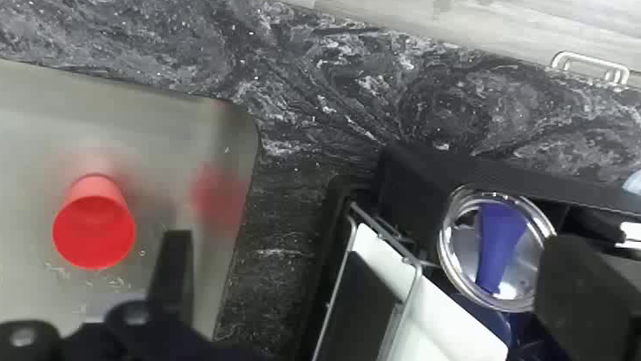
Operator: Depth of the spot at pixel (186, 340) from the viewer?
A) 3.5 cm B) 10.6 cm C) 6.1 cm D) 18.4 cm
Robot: B)
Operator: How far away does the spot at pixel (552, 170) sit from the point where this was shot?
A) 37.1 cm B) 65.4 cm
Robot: B)
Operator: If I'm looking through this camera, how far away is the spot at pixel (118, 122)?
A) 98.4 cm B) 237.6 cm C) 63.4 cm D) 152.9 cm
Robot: C)
